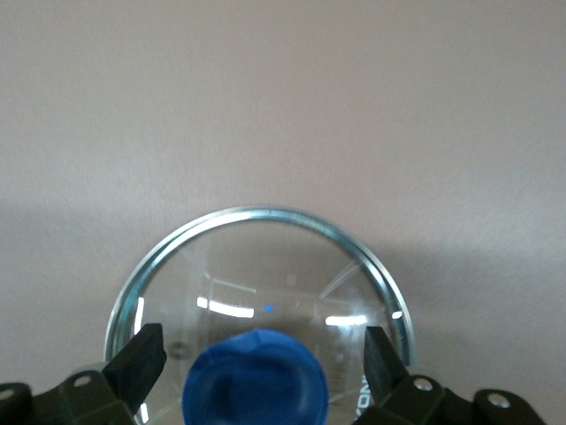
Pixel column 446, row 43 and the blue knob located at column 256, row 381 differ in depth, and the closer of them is the blue knob located at column 256, row 381.
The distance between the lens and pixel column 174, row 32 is 20 cm.
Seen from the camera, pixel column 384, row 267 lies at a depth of 20 cm.
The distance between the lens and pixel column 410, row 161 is 20 cm.
